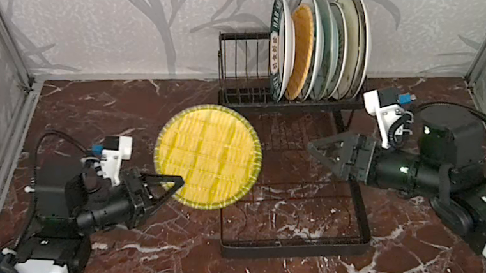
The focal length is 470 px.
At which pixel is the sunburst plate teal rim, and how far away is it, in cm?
(359, 4), 81.1 cm
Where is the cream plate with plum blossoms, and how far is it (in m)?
(358, 29), 0.792 m
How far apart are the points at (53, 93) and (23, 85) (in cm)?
10.7
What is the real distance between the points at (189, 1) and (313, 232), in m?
0.597
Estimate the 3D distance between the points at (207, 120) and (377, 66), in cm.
65.9
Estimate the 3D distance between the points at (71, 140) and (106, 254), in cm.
30.0
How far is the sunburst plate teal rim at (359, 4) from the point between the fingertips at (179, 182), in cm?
43.1
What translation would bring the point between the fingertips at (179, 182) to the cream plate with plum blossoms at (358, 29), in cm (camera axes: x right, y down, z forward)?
30.0, -25.6, 1.4
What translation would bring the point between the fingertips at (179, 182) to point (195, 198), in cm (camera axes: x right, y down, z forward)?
2.7, 2.5, -0.9
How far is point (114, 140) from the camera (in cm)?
76.8
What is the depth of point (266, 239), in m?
0.958
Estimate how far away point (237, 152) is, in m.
0.800
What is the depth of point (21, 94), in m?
1.282
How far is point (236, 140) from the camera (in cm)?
81.0
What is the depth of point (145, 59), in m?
1.254
